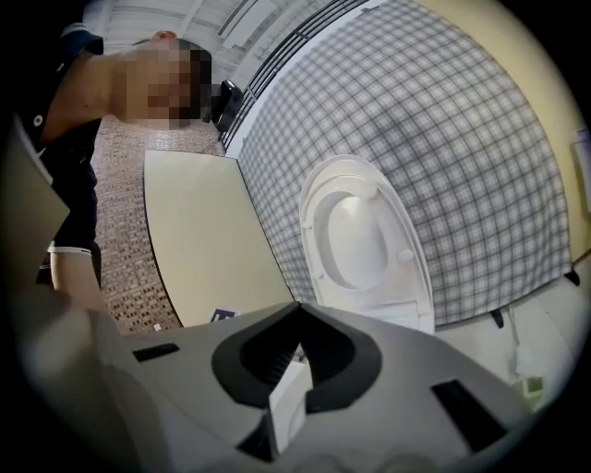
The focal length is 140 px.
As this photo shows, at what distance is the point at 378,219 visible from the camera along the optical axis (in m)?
0.337

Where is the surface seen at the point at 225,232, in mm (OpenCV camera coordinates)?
(-537, -18, 992)

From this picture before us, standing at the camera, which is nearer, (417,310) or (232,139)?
(417,310)

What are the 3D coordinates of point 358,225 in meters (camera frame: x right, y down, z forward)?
(0.203, -0.029, 0.432)

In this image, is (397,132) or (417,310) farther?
(397,132)

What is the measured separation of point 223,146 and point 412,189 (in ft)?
12.942

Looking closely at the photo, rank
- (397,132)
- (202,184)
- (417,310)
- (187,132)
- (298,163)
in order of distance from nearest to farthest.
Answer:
(417,310) → (397,132) → (298,163) → (202,184) → (187,132)

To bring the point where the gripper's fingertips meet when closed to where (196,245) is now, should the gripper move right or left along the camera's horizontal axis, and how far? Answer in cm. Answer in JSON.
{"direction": "left", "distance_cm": 65.8}

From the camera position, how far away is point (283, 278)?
1237 mm

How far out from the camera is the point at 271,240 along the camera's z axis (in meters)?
1.209

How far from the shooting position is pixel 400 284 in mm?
319

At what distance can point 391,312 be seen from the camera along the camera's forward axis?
0.324 m

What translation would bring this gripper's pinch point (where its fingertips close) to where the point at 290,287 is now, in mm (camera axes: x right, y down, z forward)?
(-49, 429, 1113)

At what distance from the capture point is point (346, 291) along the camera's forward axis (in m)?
0.424

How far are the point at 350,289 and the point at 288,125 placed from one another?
92.5cm

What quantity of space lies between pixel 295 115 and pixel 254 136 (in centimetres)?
47.2

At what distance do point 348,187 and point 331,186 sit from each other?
0.202 feet

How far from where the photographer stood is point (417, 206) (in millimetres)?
441

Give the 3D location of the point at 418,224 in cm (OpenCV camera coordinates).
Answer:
(48.9, -4.3, 45.4)

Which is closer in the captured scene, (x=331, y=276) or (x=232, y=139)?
(x=331, y=276)

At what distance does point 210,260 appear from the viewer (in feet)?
2.770

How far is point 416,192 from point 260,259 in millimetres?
1111

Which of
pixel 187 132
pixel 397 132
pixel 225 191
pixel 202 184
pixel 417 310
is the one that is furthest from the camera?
pixel 187 132

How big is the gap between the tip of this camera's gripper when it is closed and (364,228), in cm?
39.3

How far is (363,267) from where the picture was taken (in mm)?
435

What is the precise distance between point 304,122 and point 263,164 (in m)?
0.465

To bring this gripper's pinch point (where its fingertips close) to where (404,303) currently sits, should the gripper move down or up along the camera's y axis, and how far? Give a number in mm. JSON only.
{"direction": "down", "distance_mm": 142}
